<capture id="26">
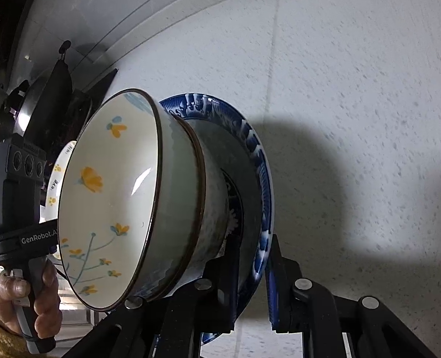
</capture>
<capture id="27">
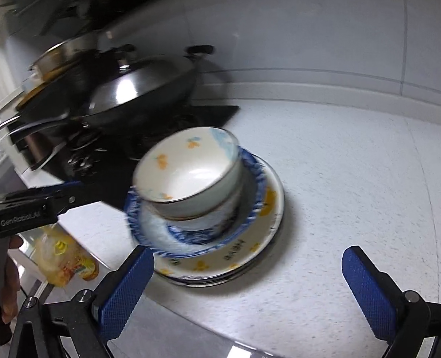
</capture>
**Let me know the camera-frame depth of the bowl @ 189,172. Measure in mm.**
275

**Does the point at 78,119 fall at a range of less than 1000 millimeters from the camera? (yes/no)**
yes

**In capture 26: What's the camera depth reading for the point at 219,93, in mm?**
240

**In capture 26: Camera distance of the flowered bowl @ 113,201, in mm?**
155

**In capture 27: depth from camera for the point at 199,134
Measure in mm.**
278

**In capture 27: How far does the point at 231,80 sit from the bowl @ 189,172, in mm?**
451

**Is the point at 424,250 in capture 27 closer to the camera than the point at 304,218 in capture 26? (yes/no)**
no

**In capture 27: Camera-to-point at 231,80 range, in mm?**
620

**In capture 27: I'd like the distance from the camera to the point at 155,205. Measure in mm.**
211

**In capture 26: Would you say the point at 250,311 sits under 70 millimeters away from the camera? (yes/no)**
no

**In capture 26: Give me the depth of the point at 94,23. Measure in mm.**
429

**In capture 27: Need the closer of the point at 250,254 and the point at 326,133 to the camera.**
point at 250,254

